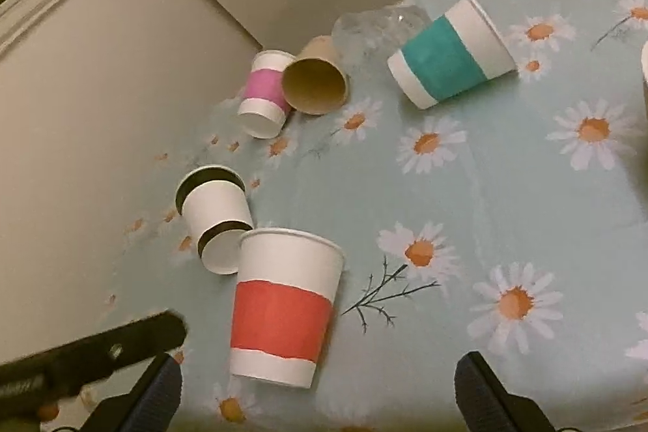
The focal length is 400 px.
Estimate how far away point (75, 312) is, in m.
0.782
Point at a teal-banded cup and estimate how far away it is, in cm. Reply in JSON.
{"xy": [458, 53], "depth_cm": 25.5}
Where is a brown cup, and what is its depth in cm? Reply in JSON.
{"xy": [314, 79], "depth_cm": 40.5}
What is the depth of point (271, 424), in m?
0.279
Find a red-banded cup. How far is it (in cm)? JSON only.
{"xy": [288, 276], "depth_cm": 23.9}
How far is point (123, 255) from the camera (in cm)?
59.8
